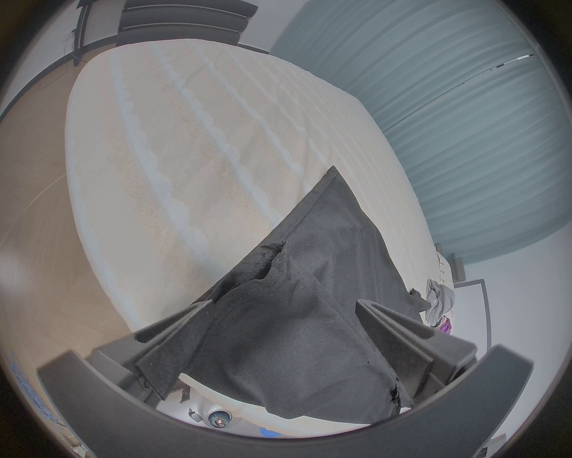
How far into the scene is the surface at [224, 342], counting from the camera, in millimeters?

98mm

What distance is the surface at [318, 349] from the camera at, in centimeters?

13.4cm

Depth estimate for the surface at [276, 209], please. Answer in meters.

0.167m

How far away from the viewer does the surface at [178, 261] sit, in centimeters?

10.3cm

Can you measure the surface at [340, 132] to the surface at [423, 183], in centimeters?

140.4cm

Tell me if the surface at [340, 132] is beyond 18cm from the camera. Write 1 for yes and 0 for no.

1

